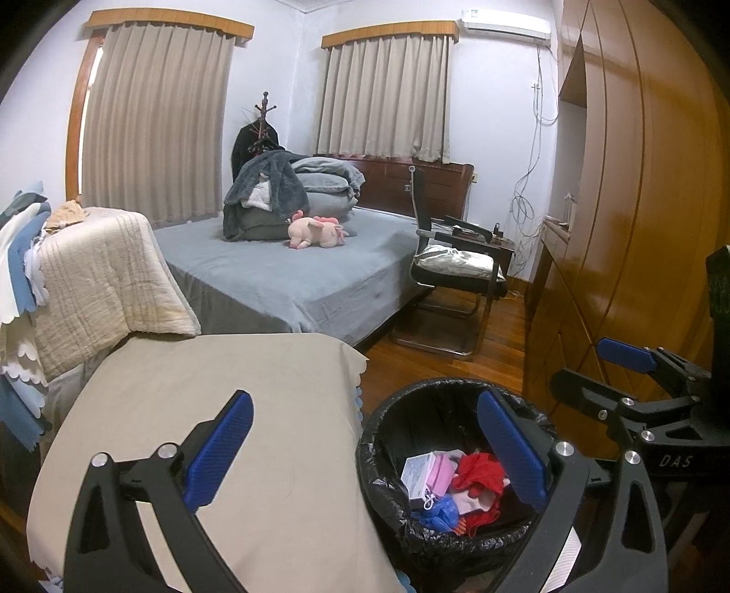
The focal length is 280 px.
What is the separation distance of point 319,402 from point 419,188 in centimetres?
116.0

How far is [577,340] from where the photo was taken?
0.686m

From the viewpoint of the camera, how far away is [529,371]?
1.220m

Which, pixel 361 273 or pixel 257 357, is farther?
pixel 361 273

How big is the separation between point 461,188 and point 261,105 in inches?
87.82

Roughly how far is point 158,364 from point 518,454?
2.040ft

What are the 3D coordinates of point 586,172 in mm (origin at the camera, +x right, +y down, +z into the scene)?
(946, -592, 800)

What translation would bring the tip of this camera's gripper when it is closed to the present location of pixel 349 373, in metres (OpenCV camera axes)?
(-0.033, 0.098, 0.452)

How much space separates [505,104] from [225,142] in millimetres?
2733

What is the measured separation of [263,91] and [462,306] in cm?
305.9

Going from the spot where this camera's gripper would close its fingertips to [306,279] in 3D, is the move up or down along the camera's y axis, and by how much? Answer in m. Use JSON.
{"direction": "up", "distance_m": 0.148}

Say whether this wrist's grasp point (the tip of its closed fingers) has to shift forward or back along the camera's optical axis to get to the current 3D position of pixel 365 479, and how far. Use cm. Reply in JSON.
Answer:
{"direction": "forward", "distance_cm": 18.8}

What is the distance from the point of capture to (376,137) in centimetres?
236.7

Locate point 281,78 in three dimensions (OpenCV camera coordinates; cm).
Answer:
(-99.2, -275.9, 234.9)

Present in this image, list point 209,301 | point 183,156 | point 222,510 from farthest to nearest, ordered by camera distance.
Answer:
point 183,156 → point 209,301 → point 222,510

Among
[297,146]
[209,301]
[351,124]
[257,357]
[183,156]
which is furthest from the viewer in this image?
[297,146]

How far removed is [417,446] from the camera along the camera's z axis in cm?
47.3

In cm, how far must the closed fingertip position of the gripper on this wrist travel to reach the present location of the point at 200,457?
8.2

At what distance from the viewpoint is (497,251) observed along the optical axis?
1.128m

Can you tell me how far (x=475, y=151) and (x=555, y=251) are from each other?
4.290 ft

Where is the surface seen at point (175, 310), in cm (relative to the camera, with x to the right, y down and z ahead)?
(-42.4, -0.1, 52.3)

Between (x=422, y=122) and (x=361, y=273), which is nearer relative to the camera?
(x=361, y=273)

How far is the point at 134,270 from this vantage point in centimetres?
45.4

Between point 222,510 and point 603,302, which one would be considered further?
point 603,302

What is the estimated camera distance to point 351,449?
1.245ft

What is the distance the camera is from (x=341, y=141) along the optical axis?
253.1cm

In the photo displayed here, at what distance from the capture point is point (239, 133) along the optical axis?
7.509 feet
